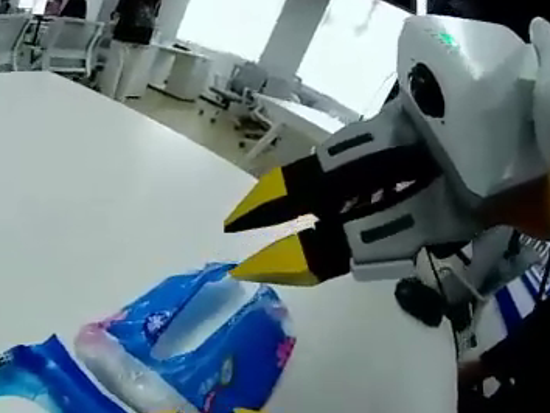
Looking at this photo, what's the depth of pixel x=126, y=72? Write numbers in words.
three hundred seven centimetres
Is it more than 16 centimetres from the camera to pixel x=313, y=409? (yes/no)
yes
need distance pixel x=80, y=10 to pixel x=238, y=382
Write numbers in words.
three hundred thirty centimetres
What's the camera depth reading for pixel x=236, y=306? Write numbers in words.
nineteen centimetres
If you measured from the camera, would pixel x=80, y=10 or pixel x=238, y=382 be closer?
pixel x=238, y=382
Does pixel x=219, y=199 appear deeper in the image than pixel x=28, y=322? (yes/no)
yes
